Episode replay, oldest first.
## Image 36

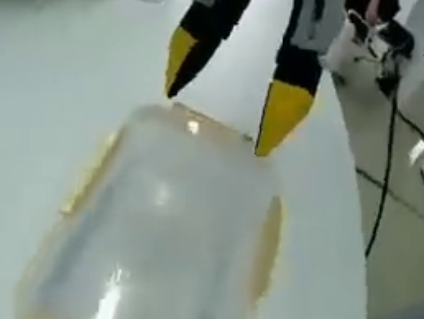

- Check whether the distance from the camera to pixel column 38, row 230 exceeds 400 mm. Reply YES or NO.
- NO.
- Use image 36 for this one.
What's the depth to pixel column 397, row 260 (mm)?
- ~1720 mm.
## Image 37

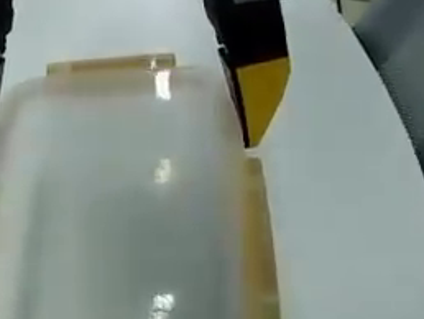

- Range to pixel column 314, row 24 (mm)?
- ~311 mm.
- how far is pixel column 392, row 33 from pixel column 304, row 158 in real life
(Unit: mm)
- ~192 mm.
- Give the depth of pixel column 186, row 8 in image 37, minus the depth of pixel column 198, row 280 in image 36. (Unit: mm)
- 68 mm.
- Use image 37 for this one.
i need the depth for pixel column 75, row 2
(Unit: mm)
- ~313 mm.
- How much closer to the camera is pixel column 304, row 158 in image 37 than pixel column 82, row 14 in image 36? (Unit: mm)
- 248 mm.
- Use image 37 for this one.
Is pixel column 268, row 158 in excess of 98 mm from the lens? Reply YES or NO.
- YES.
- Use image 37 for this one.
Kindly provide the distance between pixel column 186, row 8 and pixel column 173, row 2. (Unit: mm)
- ~17 mm.
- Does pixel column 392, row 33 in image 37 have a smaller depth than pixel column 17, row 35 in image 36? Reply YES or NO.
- YES.
